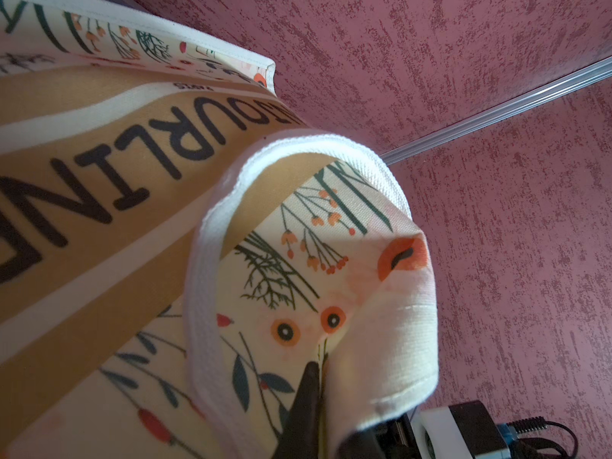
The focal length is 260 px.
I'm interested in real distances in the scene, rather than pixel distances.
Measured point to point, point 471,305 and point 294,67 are 0.78 m apart.
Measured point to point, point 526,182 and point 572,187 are 0.10 m apart.
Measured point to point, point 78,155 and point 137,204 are 0.03 m apart.
